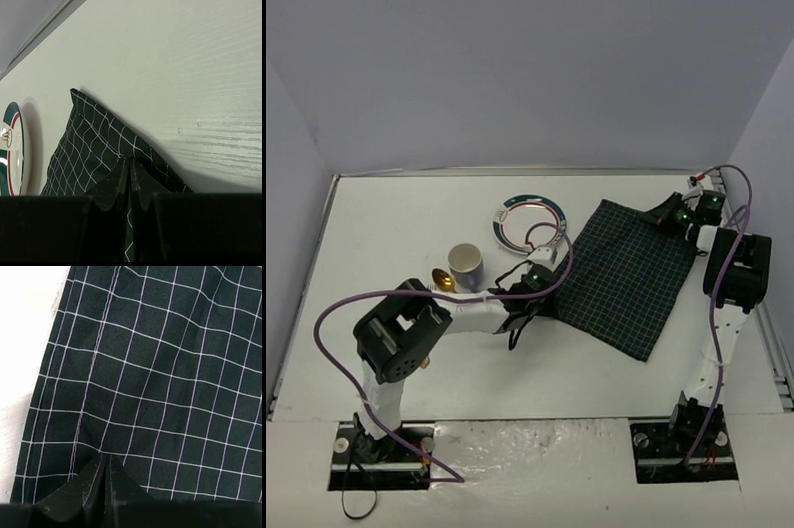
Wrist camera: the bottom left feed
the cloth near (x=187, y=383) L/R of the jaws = Right.
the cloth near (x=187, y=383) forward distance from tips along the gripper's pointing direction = 3.8 centimetres.
